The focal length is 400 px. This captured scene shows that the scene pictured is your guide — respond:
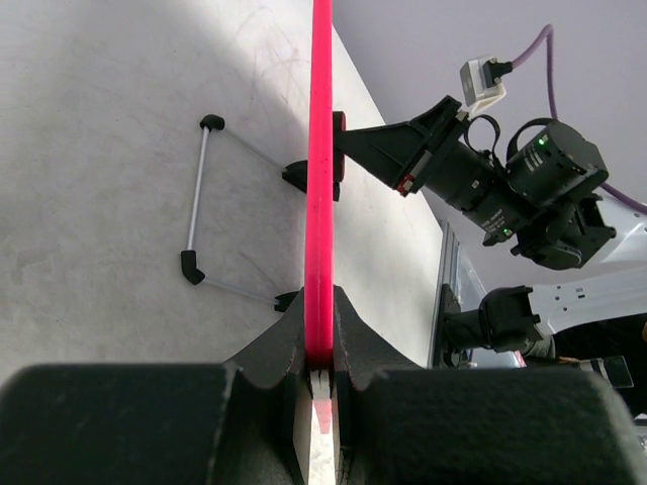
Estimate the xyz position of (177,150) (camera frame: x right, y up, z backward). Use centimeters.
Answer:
(-11.7, 7.8, -31.4)

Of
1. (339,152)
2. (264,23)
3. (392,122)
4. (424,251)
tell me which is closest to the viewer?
(339,152)

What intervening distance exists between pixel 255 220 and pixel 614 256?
1.206 ft

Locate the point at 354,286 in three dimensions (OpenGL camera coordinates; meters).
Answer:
(0.035, -0.045, -0.479)

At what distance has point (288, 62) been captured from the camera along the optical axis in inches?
19.87

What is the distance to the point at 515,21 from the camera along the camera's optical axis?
64.2 cm

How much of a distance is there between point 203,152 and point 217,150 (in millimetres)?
20

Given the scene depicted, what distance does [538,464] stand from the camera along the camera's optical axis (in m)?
0.029

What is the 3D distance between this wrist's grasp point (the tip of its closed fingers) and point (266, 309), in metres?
0.205

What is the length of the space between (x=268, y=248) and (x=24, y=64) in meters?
0.216

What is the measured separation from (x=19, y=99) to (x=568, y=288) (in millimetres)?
641

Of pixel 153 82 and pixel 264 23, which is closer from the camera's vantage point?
pixel 153 82

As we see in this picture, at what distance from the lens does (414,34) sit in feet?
2.271

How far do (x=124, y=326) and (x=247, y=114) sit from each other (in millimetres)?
248

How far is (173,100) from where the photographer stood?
324mm

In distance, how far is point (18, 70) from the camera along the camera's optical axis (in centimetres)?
23.2

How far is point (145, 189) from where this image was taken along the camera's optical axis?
0.916 feet

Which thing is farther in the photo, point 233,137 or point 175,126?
point 233,137

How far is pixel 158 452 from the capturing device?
0.030 meters

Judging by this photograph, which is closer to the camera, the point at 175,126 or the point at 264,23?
the point at 175,126

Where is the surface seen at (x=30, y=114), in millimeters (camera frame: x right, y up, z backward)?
(-173, 79, -230)

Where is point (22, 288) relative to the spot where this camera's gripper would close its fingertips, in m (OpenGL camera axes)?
(-0.155, -0.003, -0.053)

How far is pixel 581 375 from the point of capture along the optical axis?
0.110ft

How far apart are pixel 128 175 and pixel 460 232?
2.553 ft

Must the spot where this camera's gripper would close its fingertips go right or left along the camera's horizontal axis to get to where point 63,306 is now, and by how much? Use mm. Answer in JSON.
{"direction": "left", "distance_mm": 143}

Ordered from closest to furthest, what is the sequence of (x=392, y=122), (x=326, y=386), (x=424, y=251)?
(x=326, y=386), (x=424, y=251), (x=392, y=122)

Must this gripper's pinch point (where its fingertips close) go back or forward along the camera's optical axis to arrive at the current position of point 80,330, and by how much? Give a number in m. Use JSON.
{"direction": "forward", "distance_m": 0.070}
